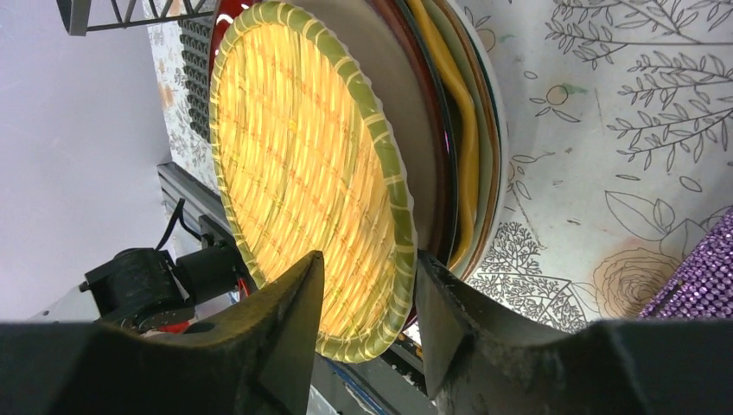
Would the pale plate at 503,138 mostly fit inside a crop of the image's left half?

no

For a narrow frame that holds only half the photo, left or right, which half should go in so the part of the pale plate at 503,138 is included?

right

